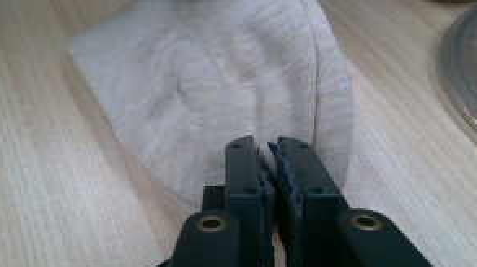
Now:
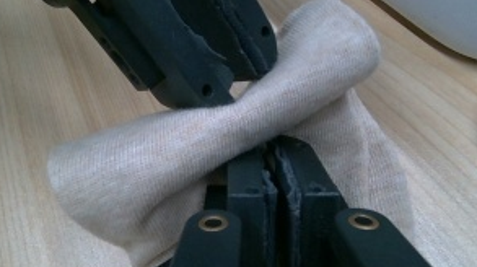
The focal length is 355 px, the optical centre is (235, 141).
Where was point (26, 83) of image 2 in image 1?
[3, 1]
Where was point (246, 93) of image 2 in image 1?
moved
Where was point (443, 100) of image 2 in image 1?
[402, 31]
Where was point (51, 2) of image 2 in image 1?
moved
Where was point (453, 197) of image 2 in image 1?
[402, 113]
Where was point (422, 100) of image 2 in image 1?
[384, 30]
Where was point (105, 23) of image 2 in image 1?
moved
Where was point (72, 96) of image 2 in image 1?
[52, 15]
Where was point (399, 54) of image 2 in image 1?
out of view
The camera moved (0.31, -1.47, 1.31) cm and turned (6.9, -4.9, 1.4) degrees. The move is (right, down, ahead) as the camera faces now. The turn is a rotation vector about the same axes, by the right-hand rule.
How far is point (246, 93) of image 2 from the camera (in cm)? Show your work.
In image 1: it moved, so can't triangulate
Depth by eye ≈ 8.2 cm
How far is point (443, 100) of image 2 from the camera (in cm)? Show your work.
In image 1: (402, 31)
Lens distortion: small
With the camera's turn undone = (402, 31) rotated by (-6.9, 4.9, -1.4) degrees = (433, 68)
Disparity in y = 68 − 100 = -32 px
Pixels from centre = 68 − 141 = -73 px
Depth = (focal length × move down − pixels from centre × move ahead) / disparity = (355 × (-1.47) − (-73) × 1.31) / (-32) = (-521.85 − (-95.63)) / (-32) = -426.22 / (-32) = 13.3 cm
